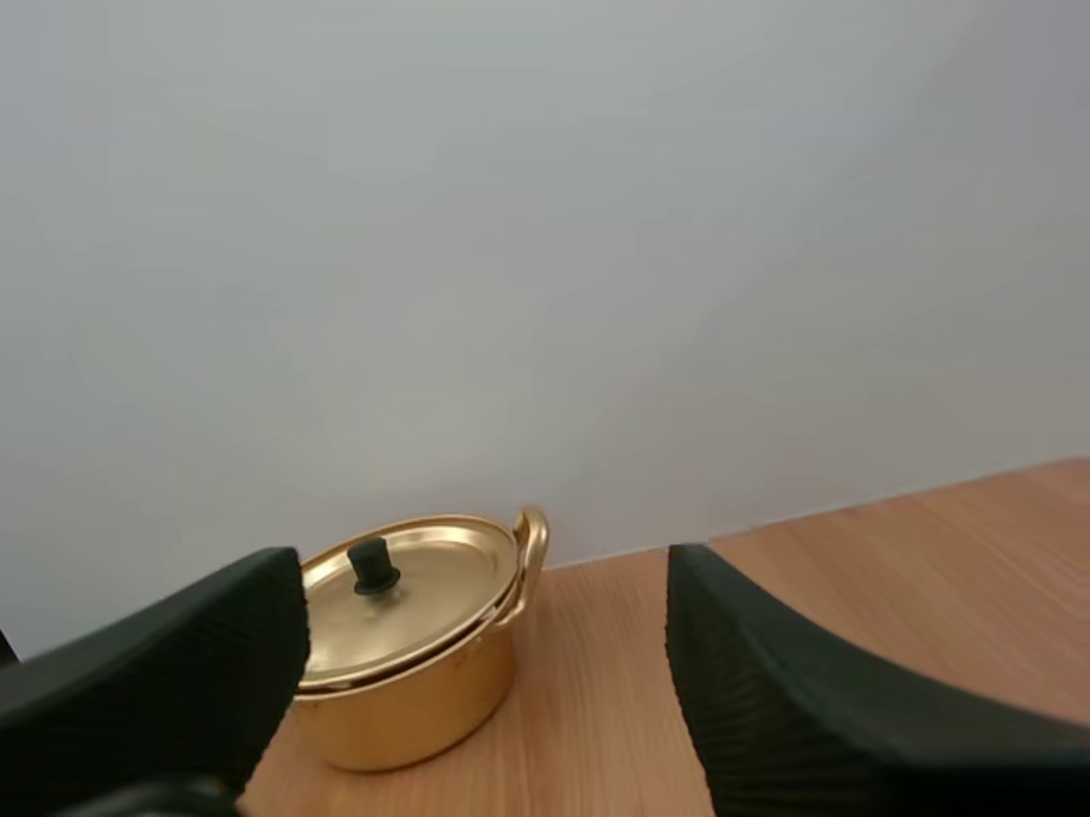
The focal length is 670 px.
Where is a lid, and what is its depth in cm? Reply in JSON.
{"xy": [406, 586], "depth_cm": 38.4}
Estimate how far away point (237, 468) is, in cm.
48.7
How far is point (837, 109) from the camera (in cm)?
42.3
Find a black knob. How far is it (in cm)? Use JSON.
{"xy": [368, 557], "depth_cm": 37.8}
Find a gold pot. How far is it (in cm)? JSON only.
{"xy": [411, 668], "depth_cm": 32.1}
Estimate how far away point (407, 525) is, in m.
0.468
